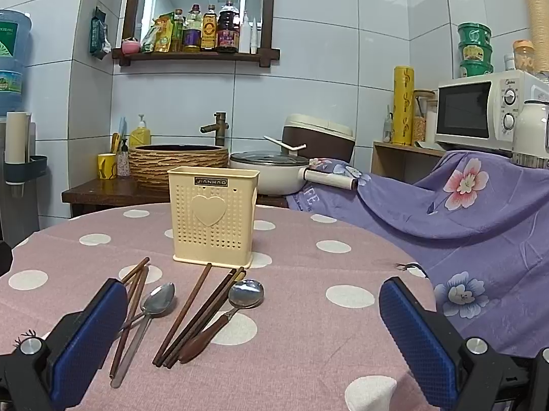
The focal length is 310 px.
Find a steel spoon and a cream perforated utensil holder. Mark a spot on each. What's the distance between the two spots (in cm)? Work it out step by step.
Steel spoon: at (160, 301), depth ≈ 35.3 cm
Cream perforated utensil holder: at (210, 201), depth ≈ 48.4 cm
Gap in the image plane ≈ 12.8 cm
Depth gap = 48.4 − 35.3 = 13.1 cm
Total distance = √(gap in the image plane² + depth gap²) = √(12.8² + 13.1²) = 18.3 cm
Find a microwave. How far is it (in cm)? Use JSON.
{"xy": [478, 109], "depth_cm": 80.3}
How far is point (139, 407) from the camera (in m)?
0.206
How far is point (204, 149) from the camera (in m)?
1.291
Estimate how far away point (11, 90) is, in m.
0.818
